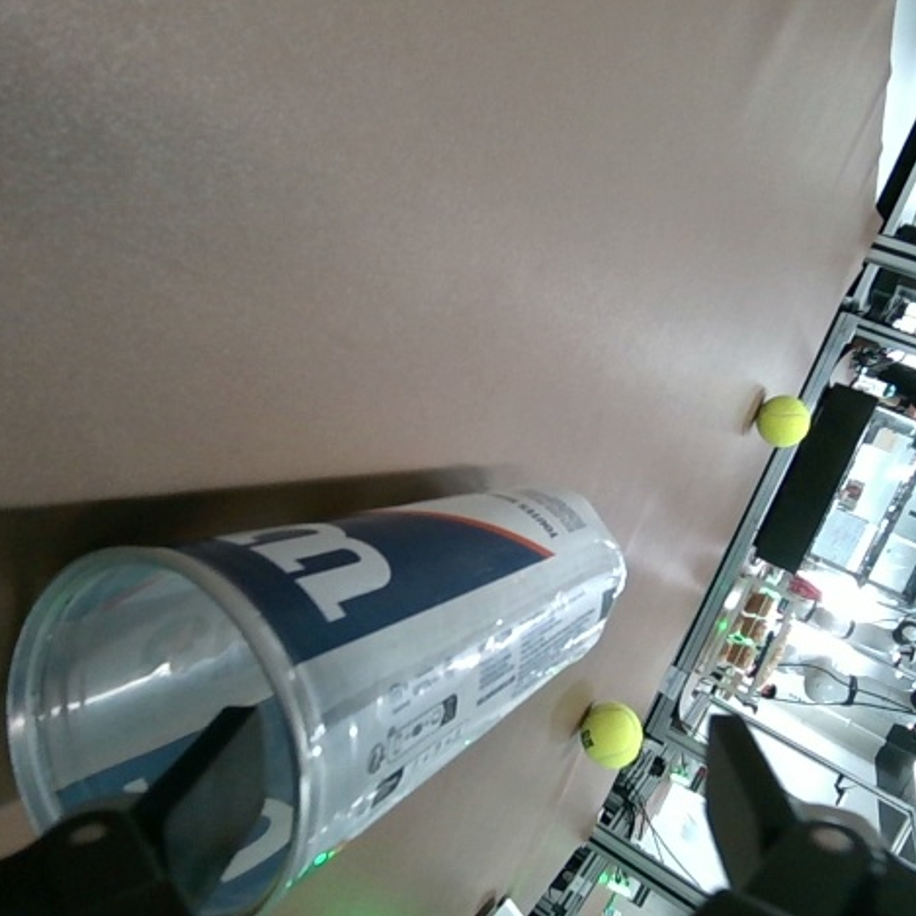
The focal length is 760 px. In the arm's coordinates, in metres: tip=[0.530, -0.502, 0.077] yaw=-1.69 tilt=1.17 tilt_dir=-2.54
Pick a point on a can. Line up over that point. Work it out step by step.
Can: at (391, 631)
Spot straight below the gripper: (430, 720)
Error right in the picture ≈ 0.006 m (measured in the arm's xy plane; from this camera angle, the point appears left of the landing spot)
Error up in the picture ≈ 0.021 m
Picture right, in the arm's axes = (cos(yaw), sin(yaw)) = (cos(-1.69), sin(-1.69)) = (-0.119, -0.993)
Picture up, in the arm's axes = (-sin(yaw), cos(yaw)) = (0.993, -0.119)
Move = error right × picture right + error up × picture up = 0.006 × (-0.119, -0.993) + 0.021 × (0.993, -0.119) = (0.020, -0.008) m
New position = tip + move = (0.530, -0.502) + (0.020, -0.008) = (0.550, -0.510) m
Distance to move = √(0.020² + (-0.008)²) = 0.022 m
Lined up already (within 0.02 m)? 0.022 ≥ 0.02, so no
